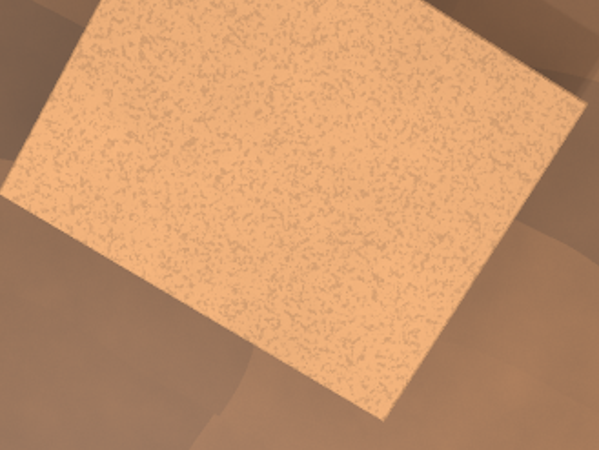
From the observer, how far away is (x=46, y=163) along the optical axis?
1.153 ft

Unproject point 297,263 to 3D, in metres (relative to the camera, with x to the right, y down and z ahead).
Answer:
(-0.001, 0.013, 0.346)

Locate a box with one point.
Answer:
(292, 150)

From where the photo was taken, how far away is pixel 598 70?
1.199 ft

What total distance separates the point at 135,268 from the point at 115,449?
0.312ft

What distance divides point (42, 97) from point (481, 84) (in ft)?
0.543

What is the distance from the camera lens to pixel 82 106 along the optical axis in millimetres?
347

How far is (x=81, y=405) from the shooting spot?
41.0 cm

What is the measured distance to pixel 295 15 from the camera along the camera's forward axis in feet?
1.094

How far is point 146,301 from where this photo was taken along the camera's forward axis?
1.311 feet

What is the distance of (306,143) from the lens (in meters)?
0.340

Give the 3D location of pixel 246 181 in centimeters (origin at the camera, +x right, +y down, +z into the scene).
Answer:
(-1.7, -1.4, 34.4)

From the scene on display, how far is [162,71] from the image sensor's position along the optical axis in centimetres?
34.2
